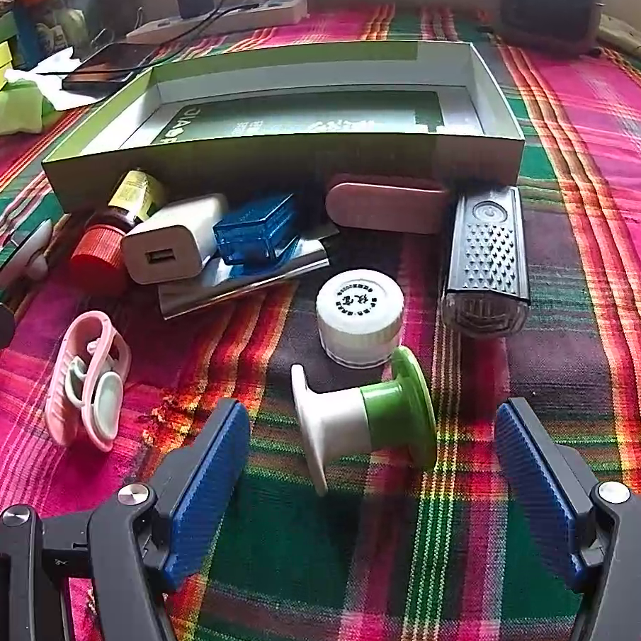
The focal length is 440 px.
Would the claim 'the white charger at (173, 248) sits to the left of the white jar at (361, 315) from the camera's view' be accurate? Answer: yes
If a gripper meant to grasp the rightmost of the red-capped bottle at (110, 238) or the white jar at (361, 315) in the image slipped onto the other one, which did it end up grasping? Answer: the red-capped bottle
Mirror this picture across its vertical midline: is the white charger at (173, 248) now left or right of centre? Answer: right
